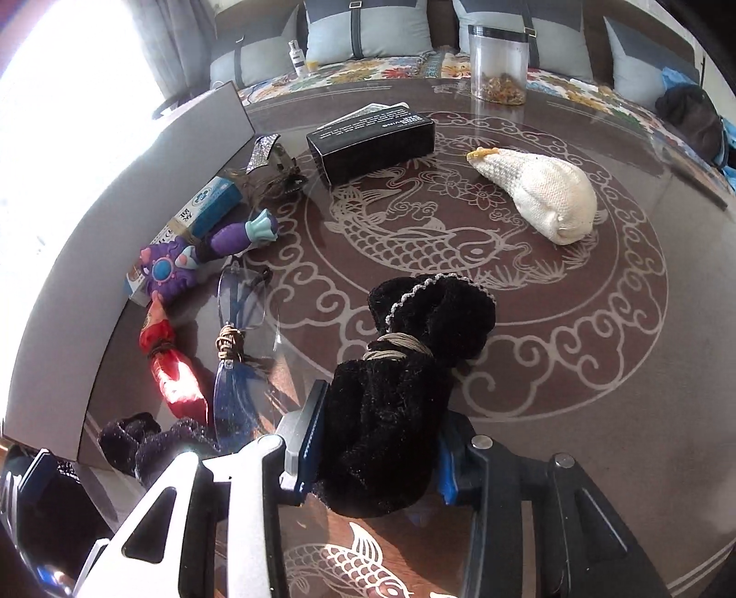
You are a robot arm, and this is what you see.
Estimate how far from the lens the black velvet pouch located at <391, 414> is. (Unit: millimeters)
87 millimeters

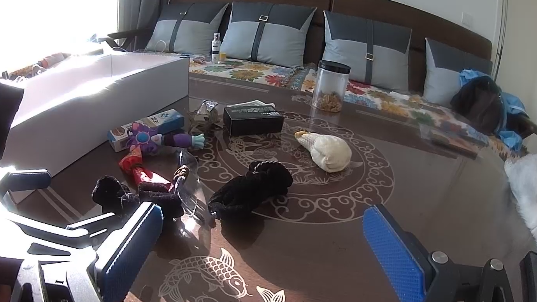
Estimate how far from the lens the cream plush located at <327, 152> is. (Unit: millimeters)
342 millimeters

